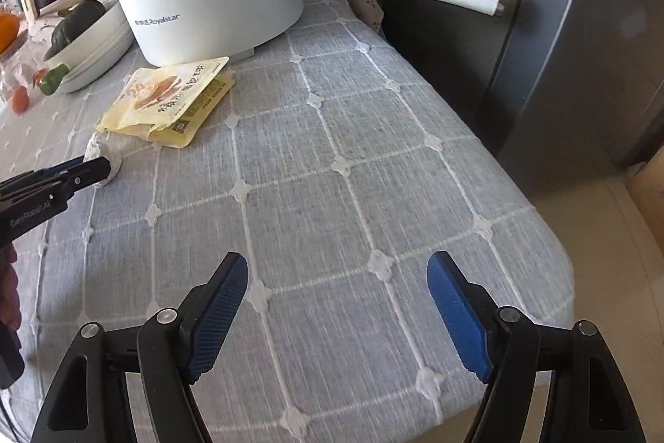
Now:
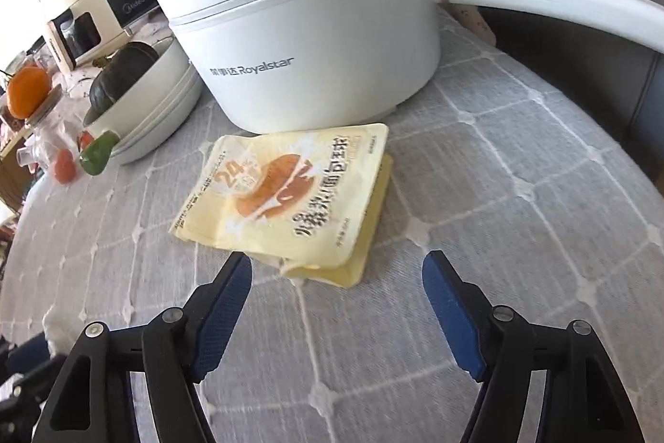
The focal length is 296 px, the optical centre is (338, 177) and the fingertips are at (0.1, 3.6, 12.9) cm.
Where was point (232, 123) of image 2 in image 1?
[146, 61]
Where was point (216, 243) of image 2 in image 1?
[118, 125]
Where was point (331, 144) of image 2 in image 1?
[194, 68]
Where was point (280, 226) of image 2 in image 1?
[152, 109]
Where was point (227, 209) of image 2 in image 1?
[129, 108]
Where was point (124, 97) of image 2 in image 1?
[76, 40]
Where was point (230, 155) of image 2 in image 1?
[140, 79]
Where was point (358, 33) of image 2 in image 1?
[222, 0]
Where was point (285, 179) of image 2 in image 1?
[165, 89]
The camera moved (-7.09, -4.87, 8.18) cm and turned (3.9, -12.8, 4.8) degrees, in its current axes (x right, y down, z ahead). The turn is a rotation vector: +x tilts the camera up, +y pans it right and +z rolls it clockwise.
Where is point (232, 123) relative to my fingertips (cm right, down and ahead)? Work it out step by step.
Same point in image 1: (146, 61)
Lens distortion: too large to triangulate
Depth ≈ 22.1 cm
Right of the camera ≈ -8.4 cm
Down from the camera ≈ -4.3 cm
From the fingertips = (right, down, depth) − fingertips = (-8.4, -4.3, 22.1) − (0.1, 3.6, 12.9) = (-8.5, -7.9, 9.2) cm
Between the fingers? no
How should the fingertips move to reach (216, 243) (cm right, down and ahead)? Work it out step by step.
Same point in image 1: (118, 125)
Lens distortion: too large to triangulate
Depth ≈ 13.8 cm
Right of the camera ≈ -6.2 cm
Down from the camera ≈ 3.3 cm
From the fingertips = (right, down, depth) − fingertips = (-6.2, 3.3, 13.8) − (0.1, 3.6, 12.9) = (-6.3, -0.3, 0.9) cm
Between the fingers? no
